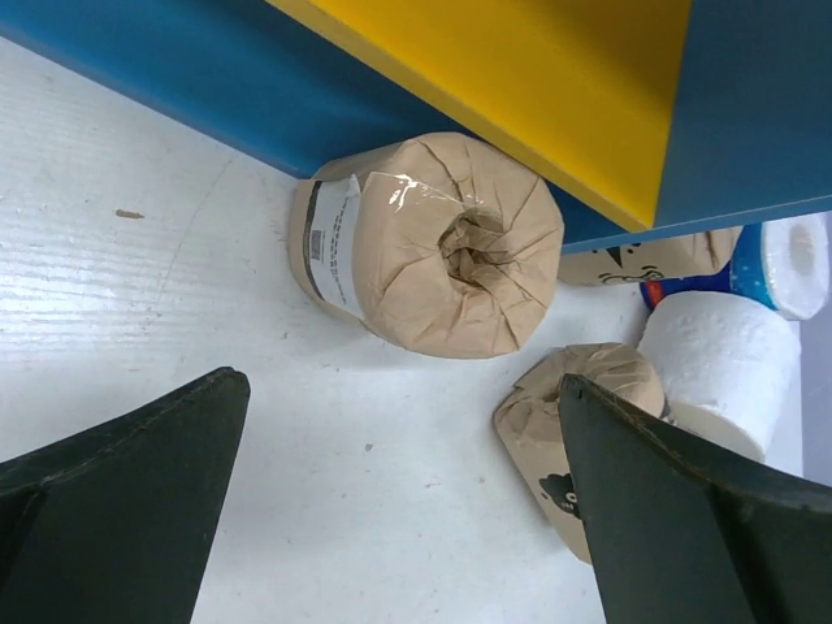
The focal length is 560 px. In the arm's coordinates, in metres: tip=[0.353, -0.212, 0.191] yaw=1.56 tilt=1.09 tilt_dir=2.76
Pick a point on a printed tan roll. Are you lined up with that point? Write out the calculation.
Printed tan roll: pixel (428, 228)
Going straight down, the gripper lands at: (221, 374)
Error right in the picture ≈ 0.049 m
Error up in the picture ≈ 0.062 m
Picture right, in the arm's axes = (cos(yaw), sin(yaw)) = (cos(1.56), sin(1.56)) = (0.011, 1.000)
Picture up, in the arm's axes = (-sin(yaw), cos(yaw)) = (-1.000, 0.011)
Move = error right * picture right + error up * picture up = 0.049 * (0.011, 1.000) + 0.062 * (-1.000, 0.011) = (-0.061, 0.050) m
Goal = tip + move = (0.353, -0.212) + (-0.061, 0.050) = (0.292, -0.162) m
Distance to move = sqrt((-0.061)^2 + 0.050^2) = 0.079 m
Lined up (within 0.02 m)? 0.079 >= 0.02, so no
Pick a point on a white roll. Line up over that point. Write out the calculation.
White roll: pixel (719, 343)
Going straight down, the gripper lands at: (221, 374)
Error right in the picture ≈ 0.330 m
Error up in the picture ≈ 0.023 m
Picture right, in the arm's axes = (cos(yaw), sin(yaw)) = (cos(1.56), sin(1.56)) = (0.011, 1.000)
Picture up, in the arm's axes = (-sin(yaw), cos(yaw)) = (-1.000, 0.011)
Move = error right * picture right + error up * picture up = 0.330 * (0.011, 1.000) + 0.023 * (-1.000, 0.011) = (-0.019, 0.330) m
Goal = tip + move = (0.353, -0.212) + (-0.019, 0.330) = (0.334, 0.118) m
Distance to move = sqrt((-0.019)^2 + 0.330^2) = 0.331 m
Lined up to begin with (within 0.02 m)? 0.331 >= 0.02, so no
